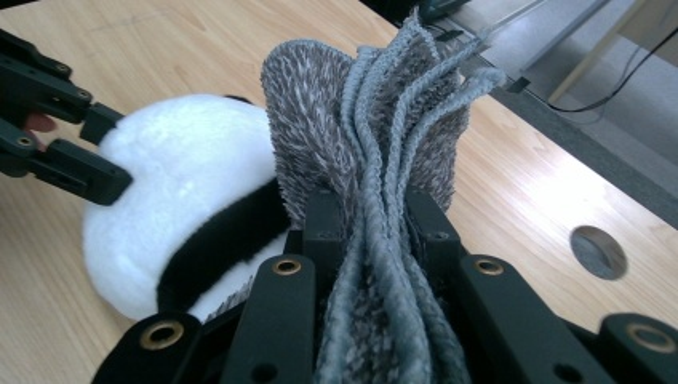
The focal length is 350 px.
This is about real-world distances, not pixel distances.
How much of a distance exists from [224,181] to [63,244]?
0.506ft

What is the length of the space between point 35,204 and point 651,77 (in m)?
2.265

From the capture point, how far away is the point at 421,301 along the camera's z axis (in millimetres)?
73

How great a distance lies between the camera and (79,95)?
193 mm

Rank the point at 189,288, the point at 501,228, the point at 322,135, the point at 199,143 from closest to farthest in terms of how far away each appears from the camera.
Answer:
the point at 322,135 < the point at 189,288 < the point at 199,143 < the point at 501,228

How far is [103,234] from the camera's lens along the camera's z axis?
6.86 inches

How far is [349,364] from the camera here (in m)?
0.065

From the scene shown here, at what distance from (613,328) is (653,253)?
0.335 metres

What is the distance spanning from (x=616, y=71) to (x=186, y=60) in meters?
1.973

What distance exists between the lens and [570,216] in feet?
1.016

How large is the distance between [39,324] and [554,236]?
37.8 cm

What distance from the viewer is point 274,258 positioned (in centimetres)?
7.5

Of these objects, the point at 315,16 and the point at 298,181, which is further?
the point at 315,16

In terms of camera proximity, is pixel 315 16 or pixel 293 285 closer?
pixel 293 285

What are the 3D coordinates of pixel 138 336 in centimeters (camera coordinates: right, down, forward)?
(-3.2, 2.4, 5.6)

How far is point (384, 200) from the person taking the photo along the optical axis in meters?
0.090

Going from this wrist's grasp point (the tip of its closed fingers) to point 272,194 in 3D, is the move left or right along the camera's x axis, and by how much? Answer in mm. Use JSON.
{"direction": "left", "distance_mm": 40}

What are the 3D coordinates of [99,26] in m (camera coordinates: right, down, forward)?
(-0.244, -0.169, 0.353)

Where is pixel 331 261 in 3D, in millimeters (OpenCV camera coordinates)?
(-1, 16, 79)

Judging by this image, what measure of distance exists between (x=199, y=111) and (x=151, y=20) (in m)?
0.260

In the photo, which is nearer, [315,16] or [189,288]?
[189,288]

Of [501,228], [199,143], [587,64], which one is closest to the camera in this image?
[199,143]

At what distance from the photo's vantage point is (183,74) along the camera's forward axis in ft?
1.093

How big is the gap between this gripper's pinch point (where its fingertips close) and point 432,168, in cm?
3.3

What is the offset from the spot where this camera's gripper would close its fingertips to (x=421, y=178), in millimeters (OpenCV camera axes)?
(21, -11, 11)

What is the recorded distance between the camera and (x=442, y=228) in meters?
0.082

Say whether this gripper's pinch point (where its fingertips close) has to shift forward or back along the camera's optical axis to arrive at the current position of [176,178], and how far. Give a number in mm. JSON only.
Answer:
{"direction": "forward", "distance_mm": 58}
